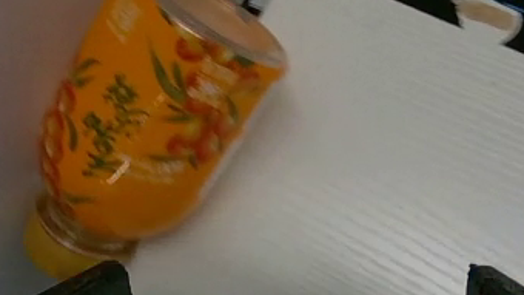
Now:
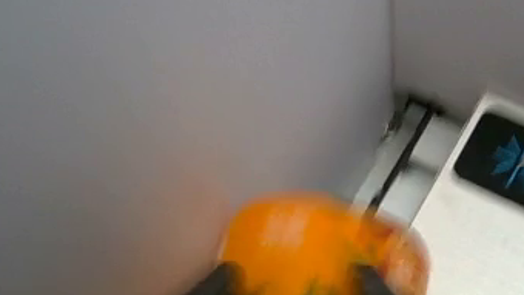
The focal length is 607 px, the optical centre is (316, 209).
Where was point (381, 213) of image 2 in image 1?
[254, 5]
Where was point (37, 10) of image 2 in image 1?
out of view
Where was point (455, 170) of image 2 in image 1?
out of view
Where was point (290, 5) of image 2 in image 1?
out of view
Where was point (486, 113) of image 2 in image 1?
out of view
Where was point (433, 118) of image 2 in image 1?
out of view
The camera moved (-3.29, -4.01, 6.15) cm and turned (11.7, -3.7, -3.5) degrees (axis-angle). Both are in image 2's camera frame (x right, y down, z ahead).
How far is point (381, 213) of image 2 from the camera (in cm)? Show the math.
Same point in image 1: (254, 5)
Lens distortion: small
With the camera's turn undone = (254, 5) rotated by (-11.7, 3.7, 3.5) degrees = (304, 134)
Shift in y = 134 - 213 = -79 px
Pixels from centre = 134 - 209 = -75 px
Depth = (focal length * move down - pixels from centre * move ahead) / shift = (607 * (-4.01) - (-75) * 6.15) / (-79) = (-2434.07 - (-461.25)) / (-79) = -1972.82 / (-79) = 25.0 cm
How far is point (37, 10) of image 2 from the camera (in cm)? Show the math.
Same point in image 1: out of view, so can't triangulate
Depth: about 8.8 cm
